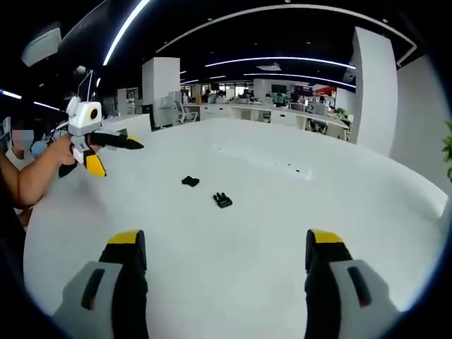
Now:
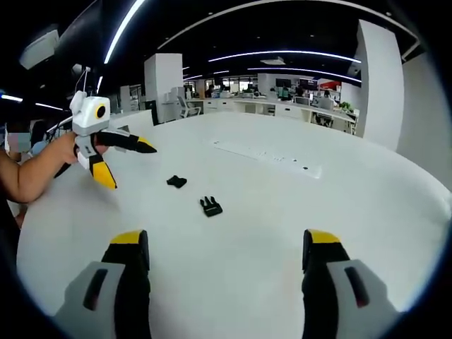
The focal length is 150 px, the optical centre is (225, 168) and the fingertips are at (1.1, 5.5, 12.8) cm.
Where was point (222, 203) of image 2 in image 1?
[231, 198]
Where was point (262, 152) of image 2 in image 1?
[261, 157]
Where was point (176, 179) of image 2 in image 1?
[189, 179]
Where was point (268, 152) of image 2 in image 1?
[266, 158]
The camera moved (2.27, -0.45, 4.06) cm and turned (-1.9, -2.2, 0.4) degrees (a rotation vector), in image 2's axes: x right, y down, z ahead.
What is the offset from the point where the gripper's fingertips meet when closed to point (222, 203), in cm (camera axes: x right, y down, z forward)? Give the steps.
Same point in image 1: (231, 198)
Lens distortion: small
Without the rotation = (231, 198) rotated by (1.9, 2.2, -0.4) degrees = (237, 193)
Shift in x = 237 − 222 = 15 px
Pixels from centre = 237 − 225 = 12 px
Depth = (focal length × move right − pixels from centre × move ahead) ÷ shift = (150 × 2.27 − 12 × 4.06) ÷ 15 = (340.5 − 48.72) ÷ 15 = 291.78 ÷ 15 = 19.5 cm
Right of the camera = (x − centre x) × depth ÷ focal length = (222 − 225) × 19.5 ÷ 150 = -0.4 cm
Down from the camera = (y − centre y) × depth ÷ focal length = (203 − 168) × 19.5 ÷ 150 = 4.5 cm
Offset = (right, down, depth) − fingertips = (-0.4, 4.5, 19.5) − (1.1, 5.5, 12.8) = (-1.5, -1.0, 6.7) cm
If I closed now, would that point be between the fingertips? no
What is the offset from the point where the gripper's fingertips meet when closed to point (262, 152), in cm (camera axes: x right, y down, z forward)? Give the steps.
Same point in image 1: (261, 157)
Lens distortion: small
Without the rotation = (261, 157) rotated by (1.9, 2.2, -0.4) degrees = (267, 152)
Shift in x = 267 − 262 = 5 px, too small to triangulate
Depth ≈ 32.7 cm
Right of the camera ≈ 8.2 cm
Down from the camera ≈ -3.8 cm
Offset = (right, down, depth) − fingertips = (8.2, -3.8, 32.7) − (1.1, 5.5, 12.8) = (7.1, -9.3, 19.9) cm
If I closed now, would that point be between the fingertips? no
